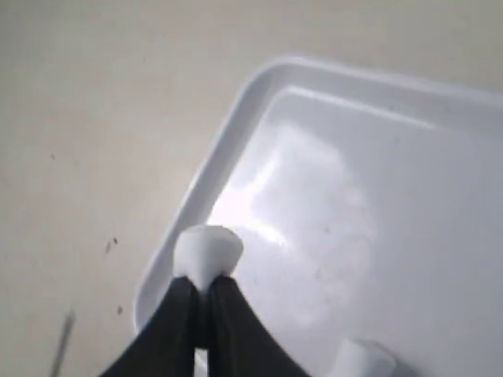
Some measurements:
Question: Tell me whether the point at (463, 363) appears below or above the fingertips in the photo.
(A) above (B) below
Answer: B

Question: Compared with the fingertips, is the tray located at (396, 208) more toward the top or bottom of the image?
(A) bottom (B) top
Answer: B

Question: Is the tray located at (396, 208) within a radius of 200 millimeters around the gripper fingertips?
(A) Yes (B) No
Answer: A

